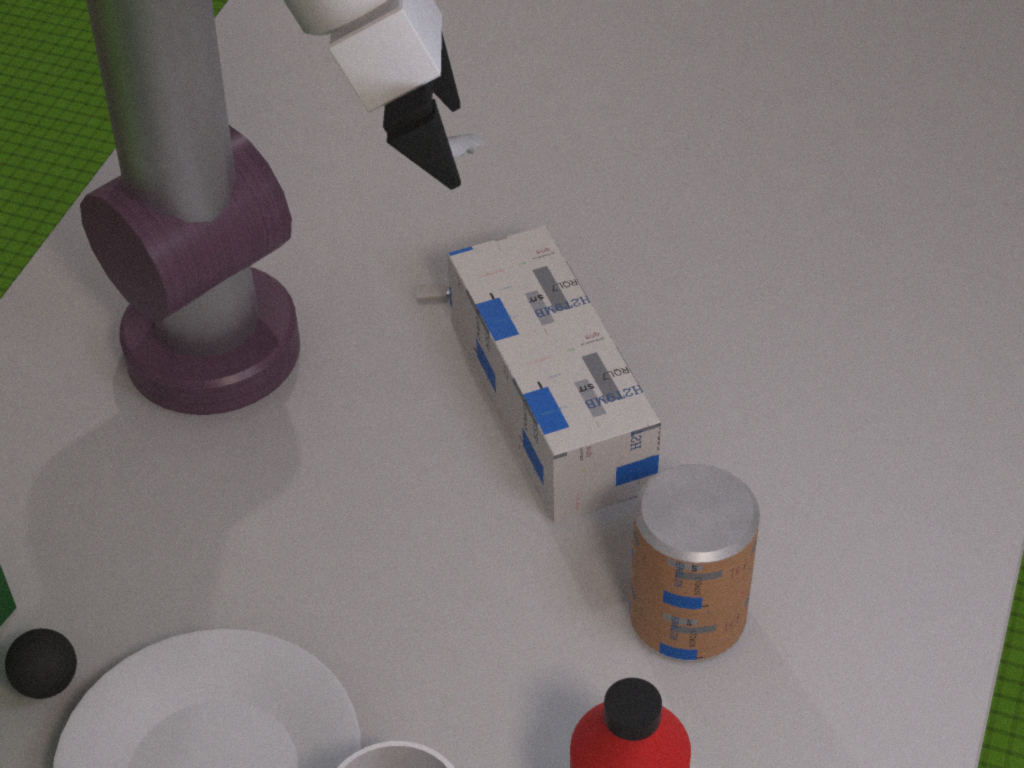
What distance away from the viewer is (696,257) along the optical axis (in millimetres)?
1377

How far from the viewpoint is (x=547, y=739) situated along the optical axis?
109.9 cm

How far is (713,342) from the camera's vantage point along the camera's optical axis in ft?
4.322

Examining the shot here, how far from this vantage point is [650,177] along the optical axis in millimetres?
1439

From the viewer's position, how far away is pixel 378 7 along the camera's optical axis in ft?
2.745

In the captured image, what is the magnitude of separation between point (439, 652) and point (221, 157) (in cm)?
34.2

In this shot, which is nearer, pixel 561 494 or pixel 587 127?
pixel 561 494

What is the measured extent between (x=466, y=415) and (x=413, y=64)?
1.525 ft

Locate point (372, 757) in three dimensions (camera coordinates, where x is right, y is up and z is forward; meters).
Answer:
(-0.077, -0.206, 1.004)

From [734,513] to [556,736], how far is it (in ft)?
0.570

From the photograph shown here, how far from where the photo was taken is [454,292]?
4.254 feet

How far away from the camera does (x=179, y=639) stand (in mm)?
1124

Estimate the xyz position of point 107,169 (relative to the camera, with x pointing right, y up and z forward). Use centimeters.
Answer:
(-32.3, 17.1, 145.8)

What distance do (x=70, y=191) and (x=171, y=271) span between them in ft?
5.440

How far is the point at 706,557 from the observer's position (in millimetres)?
1054

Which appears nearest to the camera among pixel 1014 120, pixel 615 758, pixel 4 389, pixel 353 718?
pixel 615 758

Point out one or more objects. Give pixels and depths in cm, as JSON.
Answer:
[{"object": "ball", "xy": [40, 663], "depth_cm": 109.7}]

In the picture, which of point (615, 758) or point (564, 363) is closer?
point (615, 758)
